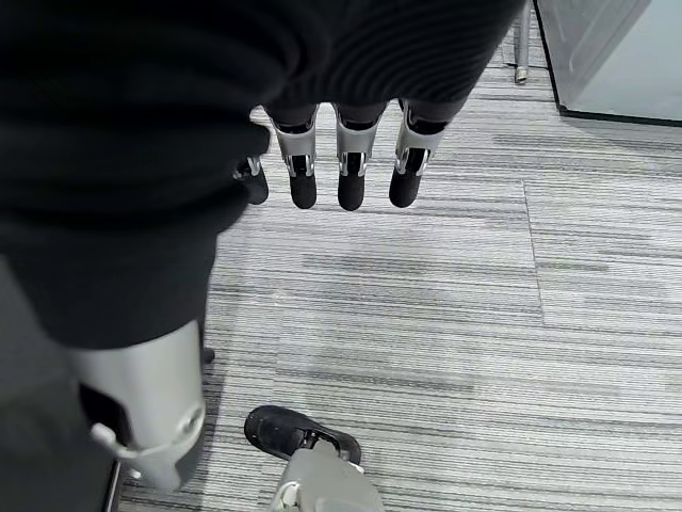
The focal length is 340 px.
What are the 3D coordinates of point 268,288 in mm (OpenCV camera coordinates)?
(-106, 32, 623)

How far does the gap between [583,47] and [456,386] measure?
679 mm

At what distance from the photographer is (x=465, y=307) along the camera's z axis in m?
0.584

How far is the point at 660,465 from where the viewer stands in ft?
1.600

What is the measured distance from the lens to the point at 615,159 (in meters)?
0.670

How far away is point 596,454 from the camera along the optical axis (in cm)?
49.8

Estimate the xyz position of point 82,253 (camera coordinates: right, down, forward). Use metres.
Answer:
(-0.035, -0.003, 0.048)

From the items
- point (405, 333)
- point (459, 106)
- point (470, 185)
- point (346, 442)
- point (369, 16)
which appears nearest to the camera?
point (369, 16)

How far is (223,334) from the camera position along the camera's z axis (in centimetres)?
59.9

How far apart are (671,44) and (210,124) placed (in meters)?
0.820

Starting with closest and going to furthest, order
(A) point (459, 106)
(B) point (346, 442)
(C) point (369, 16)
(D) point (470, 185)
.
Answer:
1. (C) point (369, 16)
2. (A) point (459, 106)
3. (B) point (346, 442)
4. (D) point (470, 185)

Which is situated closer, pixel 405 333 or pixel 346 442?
pixel 346 442

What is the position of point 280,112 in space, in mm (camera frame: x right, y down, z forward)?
(-14, -50, 108)

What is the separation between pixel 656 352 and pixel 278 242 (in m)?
0.667

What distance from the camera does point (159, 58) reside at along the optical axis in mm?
42

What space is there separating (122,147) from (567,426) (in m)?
0.664

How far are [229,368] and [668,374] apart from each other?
71.4 centimetres

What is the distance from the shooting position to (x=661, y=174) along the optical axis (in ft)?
2.143

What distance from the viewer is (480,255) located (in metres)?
0.617

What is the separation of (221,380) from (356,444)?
245 millimetres

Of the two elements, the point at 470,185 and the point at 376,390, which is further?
the point at 470,185

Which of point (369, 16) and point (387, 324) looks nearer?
point (369, 16)

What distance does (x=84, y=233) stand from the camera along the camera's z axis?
0.153ft
